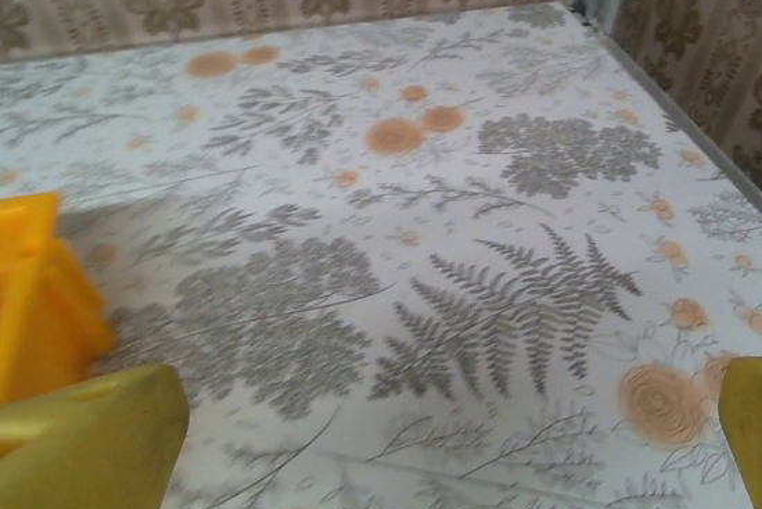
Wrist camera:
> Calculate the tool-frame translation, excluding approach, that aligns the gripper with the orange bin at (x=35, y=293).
15.5 cm left and 5.1 cm down
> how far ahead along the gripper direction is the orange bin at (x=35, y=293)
9.6 cm
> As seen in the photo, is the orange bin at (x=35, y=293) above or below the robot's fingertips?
above
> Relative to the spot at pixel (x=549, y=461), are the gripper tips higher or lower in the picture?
higher
